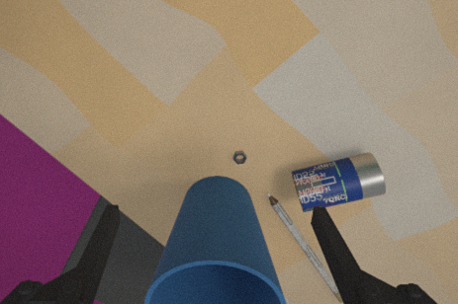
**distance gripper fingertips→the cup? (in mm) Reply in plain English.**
Approximately 49 mm.

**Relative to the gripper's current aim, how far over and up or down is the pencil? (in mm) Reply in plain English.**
Needs 84 mm to the right and 120 mm down to point at the pencil.

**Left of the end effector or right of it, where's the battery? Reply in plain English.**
I'd say right.

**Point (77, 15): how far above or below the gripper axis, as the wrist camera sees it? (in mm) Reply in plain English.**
Move 76 mm up.

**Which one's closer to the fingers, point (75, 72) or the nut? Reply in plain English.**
The nearer one: the nut.

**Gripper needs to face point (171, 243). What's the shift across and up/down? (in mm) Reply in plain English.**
27 mm to the left and 56 mm down in the gripper's frame.

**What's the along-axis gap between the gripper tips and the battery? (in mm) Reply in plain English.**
78 mm or so.

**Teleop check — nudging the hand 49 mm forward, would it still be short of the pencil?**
Yes

